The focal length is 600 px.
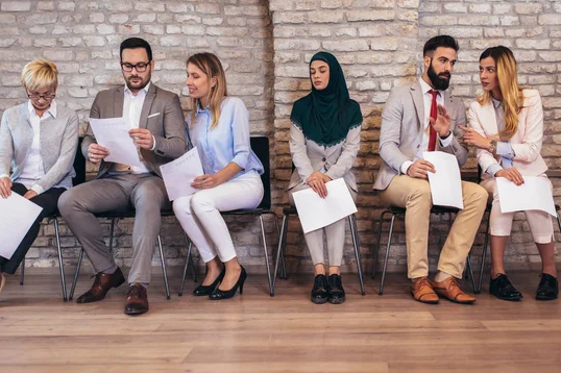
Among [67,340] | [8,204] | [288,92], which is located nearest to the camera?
[67,340]

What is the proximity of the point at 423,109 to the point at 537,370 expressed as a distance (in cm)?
192

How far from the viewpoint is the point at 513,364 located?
7.14ft

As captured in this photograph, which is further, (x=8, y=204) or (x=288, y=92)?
(x=288, y=92)

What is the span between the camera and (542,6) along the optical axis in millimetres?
4338

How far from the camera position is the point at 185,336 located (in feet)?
8.51

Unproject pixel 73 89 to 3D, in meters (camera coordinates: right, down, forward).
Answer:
(-1.50, -0.71, 4.36)

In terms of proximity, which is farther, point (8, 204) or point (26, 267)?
point (26, 267)

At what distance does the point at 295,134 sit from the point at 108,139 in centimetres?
111

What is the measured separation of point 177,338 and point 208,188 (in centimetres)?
111

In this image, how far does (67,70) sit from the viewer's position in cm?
435

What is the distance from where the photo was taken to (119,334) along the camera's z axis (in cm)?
262

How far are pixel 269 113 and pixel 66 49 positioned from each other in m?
1.54

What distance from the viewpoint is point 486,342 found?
2.46 meters

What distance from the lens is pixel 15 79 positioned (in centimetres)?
435

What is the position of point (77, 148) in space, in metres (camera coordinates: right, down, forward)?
(-1.28, -0.24, 3.78)

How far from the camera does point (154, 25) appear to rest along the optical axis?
435 centimetres

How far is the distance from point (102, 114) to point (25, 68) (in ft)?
1.65

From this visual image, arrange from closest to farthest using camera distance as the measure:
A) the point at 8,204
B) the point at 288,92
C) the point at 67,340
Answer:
the point at 67,340 < the point at 8,204 < the point at 288,92

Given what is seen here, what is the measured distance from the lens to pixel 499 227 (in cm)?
349

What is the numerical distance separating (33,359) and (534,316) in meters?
2.25

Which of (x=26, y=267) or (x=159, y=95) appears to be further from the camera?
(x=26, y=267)

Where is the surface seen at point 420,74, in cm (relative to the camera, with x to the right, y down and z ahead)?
(99, -79, 428)
